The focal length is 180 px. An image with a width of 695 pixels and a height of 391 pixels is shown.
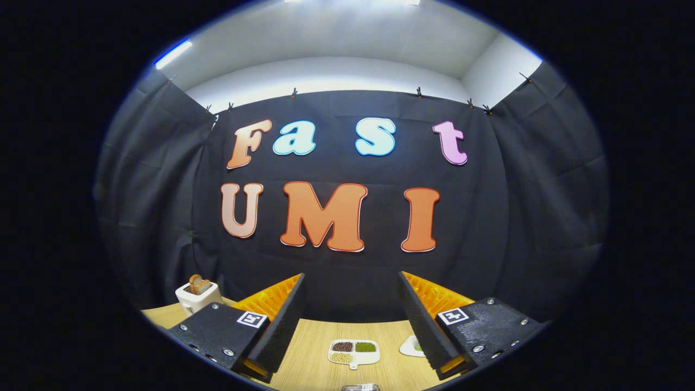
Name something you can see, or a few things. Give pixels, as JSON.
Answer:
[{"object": "white plate", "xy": [408, 346]}, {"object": "divided dish", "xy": [353, 351]}, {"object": "table", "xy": [309, 347]}, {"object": "toaster", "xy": [200, 300]}]

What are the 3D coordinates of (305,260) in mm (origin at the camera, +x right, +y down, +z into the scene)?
(-191, 274, 676)

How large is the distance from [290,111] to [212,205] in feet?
2.430

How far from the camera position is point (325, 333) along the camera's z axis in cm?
46.6

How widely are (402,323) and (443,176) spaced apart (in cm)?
72.7

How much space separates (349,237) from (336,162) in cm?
35.5

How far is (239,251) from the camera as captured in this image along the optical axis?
2.367 ft

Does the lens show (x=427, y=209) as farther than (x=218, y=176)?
No

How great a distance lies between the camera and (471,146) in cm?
70.4

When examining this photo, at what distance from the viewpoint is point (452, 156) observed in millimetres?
703

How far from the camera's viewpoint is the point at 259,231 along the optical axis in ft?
2.348

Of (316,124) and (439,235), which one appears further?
(316,124)

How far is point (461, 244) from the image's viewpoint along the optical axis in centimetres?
64.3

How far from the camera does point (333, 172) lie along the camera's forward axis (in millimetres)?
720

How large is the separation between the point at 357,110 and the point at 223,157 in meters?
0.820

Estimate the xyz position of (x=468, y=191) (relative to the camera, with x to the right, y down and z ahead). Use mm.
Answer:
(517, -54, 672)

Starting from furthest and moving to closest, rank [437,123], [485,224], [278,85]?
[278,85]
[437,123]
[485,224]

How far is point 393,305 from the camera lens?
619 mm
